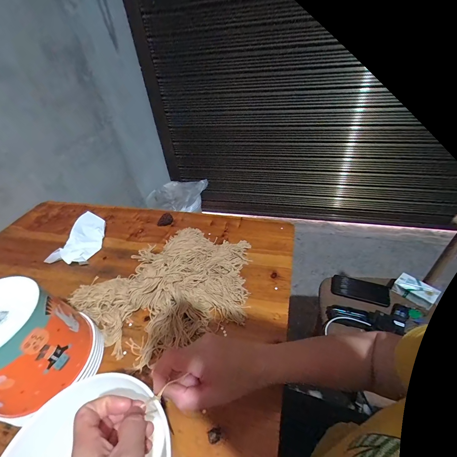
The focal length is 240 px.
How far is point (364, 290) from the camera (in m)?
0.803
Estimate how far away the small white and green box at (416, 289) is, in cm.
76.4
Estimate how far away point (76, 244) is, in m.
0.600
